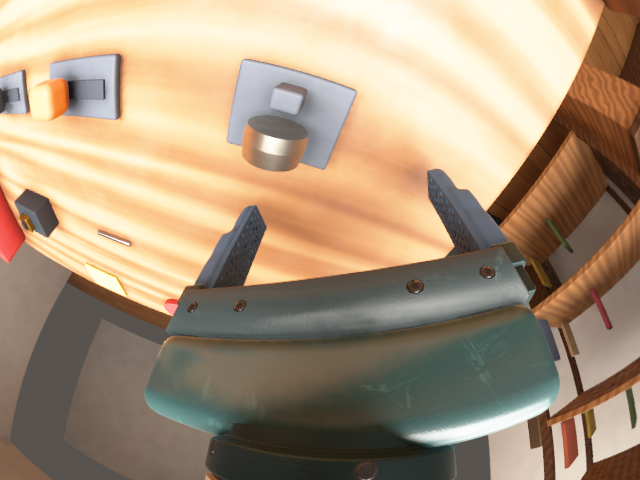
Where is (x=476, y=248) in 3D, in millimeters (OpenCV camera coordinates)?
(59, 3, 78)

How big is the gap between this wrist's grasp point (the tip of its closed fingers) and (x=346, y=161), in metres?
0.03

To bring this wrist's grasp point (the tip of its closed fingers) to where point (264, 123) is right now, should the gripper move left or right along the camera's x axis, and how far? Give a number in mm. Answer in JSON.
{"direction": "left", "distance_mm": 41}

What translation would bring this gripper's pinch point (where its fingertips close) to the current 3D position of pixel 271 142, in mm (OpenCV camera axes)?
(-36, -19, -48)

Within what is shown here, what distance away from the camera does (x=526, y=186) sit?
46.42 inches

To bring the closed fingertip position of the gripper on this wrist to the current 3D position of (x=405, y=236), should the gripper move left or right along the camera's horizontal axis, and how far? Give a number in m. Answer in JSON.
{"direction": "right", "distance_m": 0.059}

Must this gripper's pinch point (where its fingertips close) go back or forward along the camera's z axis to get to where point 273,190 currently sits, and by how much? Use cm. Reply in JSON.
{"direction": "forward", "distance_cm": 2.1}

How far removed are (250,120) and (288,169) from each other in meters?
0.03

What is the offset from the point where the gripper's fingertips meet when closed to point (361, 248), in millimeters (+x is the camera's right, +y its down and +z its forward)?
(23, 33, 59)

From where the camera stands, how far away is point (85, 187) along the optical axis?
16.7 cm

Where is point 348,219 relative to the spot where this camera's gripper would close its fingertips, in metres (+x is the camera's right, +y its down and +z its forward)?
(0.009, 0.010, 0.037)

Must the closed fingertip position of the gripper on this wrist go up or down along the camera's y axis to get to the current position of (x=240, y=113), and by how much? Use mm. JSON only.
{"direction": "up", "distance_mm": 50}

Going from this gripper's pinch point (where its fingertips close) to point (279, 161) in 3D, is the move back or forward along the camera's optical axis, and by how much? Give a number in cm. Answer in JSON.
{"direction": "back", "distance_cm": 4.0}

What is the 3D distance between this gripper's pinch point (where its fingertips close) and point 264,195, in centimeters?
6.0

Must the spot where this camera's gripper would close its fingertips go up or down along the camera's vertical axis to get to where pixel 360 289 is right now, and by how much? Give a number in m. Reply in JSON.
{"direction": "down", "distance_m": 0.039}

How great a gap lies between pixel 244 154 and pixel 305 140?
3.2cm

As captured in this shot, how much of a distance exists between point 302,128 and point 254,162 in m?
0.03

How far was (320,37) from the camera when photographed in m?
0.10

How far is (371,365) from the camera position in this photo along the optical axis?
0.04 m

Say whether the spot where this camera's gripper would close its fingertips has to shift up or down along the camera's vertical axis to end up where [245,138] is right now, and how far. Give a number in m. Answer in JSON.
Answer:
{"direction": "up", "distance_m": 0.024}
